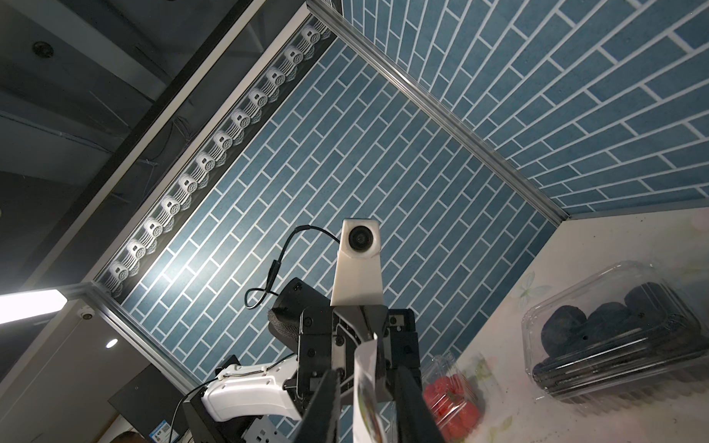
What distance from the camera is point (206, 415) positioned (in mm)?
386

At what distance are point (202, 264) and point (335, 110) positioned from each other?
572mm

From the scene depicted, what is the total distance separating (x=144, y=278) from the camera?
764mm

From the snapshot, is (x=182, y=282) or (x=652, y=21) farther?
(x=182, y=282)

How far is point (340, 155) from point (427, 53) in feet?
1.071

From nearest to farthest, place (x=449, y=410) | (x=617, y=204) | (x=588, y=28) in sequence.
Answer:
(x=588, y=28) → (x=449, y=410) → (x=617, y=204)

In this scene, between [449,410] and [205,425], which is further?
[449,410]

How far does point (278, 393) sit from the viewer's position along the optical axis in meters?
0.339

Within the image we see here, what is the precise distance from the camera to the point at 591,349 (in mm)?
319

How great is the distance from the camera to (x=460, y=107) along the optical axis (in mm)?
709

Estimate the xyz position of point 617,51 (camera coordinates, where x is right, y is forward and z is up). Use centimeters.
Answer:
(38.4, 37.6, 23.2)

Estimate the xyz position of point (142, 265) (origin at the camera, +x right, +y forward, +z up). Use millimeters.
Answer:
(-614, 765, -120)

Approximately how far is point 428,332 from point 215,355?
618 mm

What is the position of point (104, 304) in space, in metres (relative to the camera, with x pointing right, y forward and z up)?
(-0.707, 0.744, -0.220)

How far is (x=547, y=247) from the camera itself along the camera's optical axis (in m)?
0.686

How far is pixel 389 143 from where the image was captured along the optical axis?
2.525 feet

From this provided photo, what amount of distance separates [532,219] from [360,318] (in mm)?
756

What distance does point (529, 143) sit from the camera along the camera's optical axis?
626 mm

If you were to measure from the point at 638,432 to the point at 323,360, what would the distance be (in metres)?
0.395

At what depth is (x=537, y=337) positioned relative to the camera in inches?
16.39

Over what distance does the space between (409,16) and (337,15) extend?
0.920ft

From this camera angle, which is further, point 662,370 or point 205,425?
point 205,425

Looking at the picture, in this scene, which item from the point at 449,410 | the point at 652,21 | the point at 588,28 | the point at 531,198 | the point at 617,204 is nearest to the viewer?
the point at 652,21
